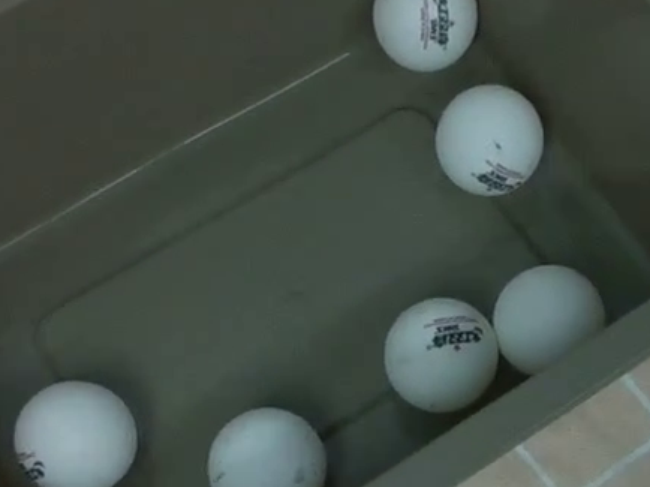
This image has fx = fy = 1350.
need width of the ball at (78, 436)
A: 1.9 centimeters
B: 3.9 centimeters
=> B
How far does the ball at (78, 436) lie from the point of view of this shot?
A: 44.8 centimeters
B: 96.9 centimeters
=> A
